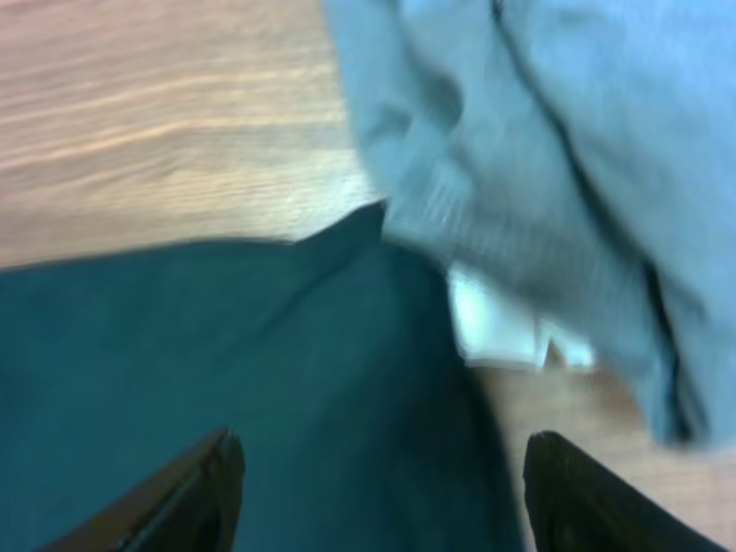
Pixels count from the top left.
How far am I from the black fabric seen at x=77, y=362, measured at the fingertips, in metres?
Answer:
0.193m.
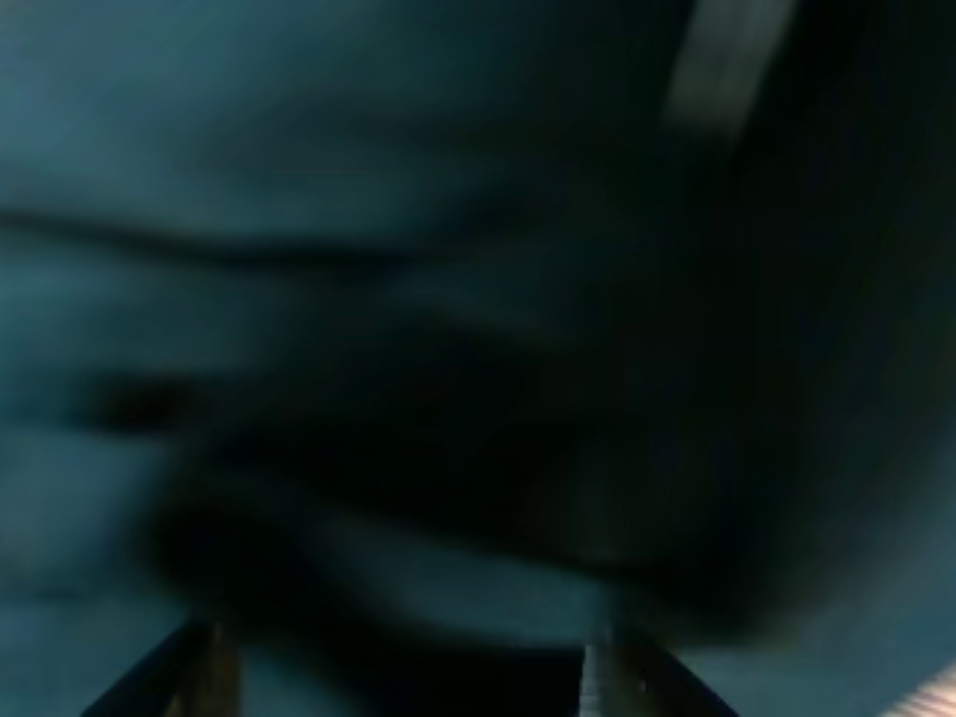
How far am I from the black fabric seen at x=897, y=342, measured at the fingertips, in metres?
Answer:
0.111m.
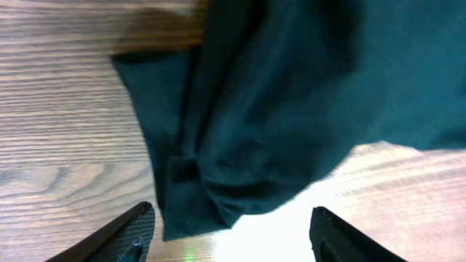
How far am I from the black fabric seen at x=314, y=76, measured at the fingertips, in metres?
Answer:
0.084m.
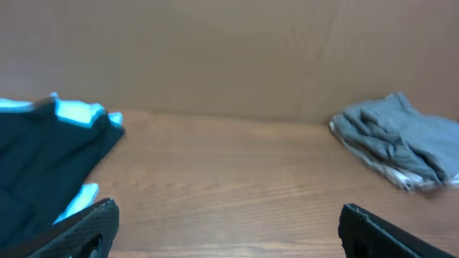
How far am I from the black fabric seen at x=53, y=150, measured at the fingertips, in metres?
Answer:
0.425m.
